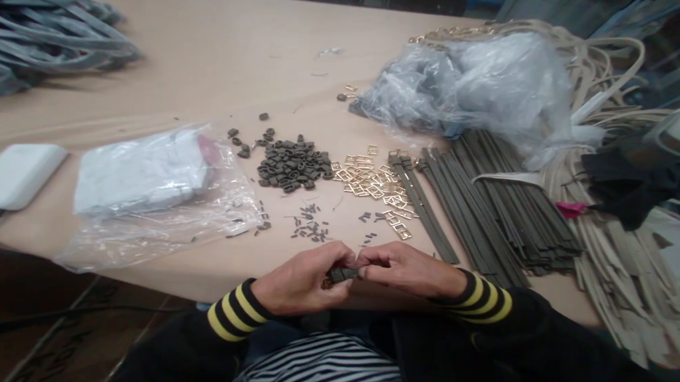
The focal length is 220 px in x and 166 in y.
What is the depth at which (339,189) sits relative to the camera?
1.193 feet

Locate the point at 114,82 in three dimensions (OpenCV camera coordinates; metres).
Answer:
(-0.517, -0.330, 0.509)

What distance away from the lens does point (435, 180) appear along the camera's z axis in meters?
0.38

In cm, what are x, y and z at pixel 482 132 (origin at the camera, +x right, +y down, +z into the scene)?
(27.0, -14.6, 41.9)

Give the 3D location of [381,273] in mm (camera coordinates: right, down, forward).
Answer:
(40, 106, 203)

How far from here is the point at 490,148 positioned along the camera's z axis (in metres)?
0.40

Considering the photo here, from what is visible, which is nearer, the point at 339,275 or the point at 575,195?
the point at 339,275

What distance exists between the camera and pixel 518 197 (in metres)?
0.34

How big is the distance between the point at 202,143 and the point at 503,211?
1.648 ft

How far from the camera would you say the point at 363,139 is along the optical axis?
17.39 inches

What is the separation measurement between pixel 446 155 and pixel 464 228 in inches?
7.13

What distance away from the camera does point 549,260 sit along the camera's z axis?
28.7 centimetres

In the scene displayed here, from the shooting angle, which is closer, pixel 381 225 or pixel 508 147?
pixel 381 225

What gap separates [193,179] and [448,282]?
36.4 cm

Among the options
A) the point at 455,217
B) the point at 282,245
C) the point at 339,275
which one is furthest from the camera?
the point at 455,217

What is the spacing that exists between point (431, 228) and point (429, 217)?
0.02 meters

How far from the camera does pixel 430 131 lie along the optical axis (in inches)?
17.96

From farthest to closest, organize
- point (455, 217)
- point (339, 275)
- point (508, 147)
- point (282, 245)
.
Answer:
point (508, 147), point (455, 217), point (282, 245), point (339, 275)

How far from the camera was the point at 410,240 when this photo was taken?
31.8cm

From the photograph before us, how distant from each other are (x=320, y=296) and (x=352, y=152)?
1.043 ft

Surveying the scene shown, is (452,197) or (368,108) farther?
(368,108)

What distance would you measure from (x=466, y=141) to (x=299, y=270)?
0.43 m

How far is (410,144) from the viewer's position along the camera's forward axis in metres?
0.43
